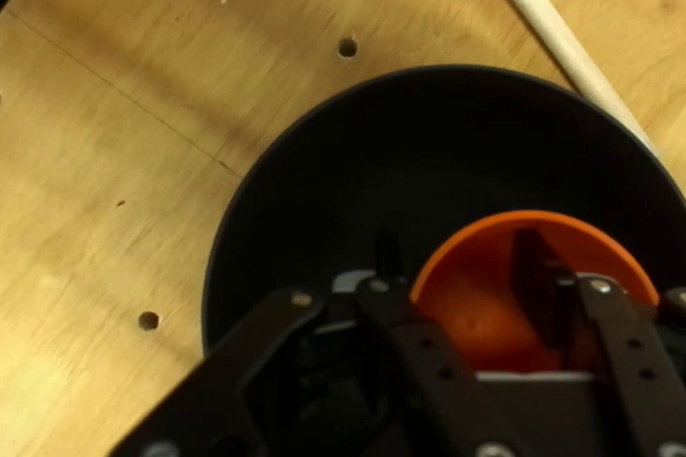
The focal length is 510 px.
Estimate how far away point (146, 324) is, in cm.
24.2
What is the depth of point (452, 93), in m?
0.187
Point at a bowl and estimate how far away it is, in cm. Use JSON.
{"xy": [399, 136], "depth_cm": 21.0}
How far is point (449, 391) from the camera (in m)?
0.082
